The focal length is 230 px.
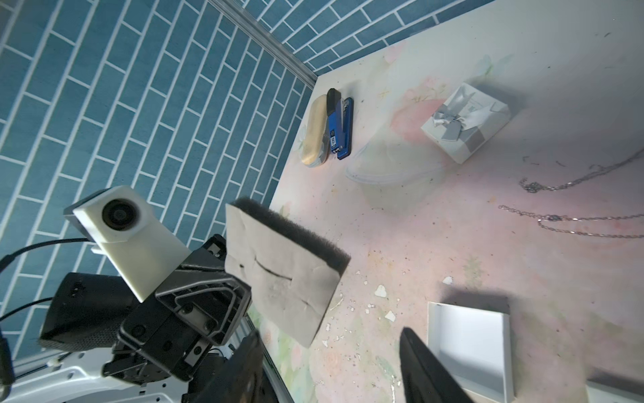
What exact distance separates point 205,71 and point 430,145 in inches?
23.82

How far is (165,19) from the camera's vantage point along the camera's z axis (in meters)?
0.54

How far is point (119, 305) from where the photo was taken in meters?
0.19

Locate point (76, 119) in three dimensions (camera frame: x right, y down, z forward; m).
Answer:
(-0.541, -0.182, 0.493)

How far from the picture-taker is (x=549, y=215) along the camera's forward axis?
0.23 m

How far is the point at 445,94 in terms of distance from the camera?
0.37 meters

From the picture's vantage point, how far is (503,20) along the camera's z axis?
1.096ft

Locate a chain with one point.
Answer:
[553,218]

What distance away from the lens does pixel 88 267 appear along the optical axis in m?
0.55

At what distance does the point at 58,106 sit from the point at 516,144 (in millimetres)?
827

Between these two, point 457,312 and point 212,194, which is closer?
point 457,312

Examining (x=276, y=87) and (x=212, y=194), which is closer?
(x=212, y=194)

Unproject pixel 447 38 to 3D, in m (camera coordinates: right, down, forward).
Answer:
(0.216, -0.280, 0.398)

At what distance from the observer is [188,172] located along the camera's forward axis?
630mm

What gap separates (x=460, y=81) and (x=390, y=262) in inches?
11.32

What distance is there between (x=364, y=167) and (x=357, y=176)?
22 millimetres

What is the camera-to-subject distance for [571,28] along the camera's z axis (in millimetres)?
270

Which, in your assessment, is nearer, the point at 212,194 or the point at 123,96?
the point at 123,96
